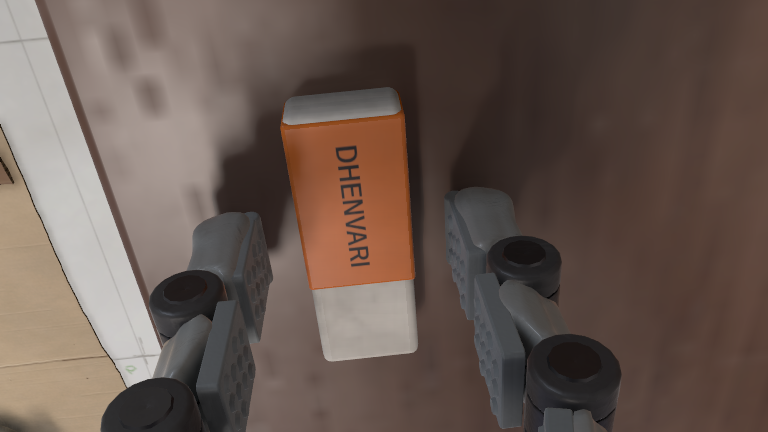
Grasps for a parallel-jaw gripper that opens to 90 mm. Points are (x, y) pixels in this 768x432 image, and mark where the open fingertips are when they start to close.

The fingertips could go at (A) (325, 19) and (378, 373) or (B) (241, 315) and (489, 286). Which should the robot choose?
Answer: A

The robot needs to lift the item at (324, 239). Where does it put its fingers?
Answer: [[345, 40], [364, 360]]

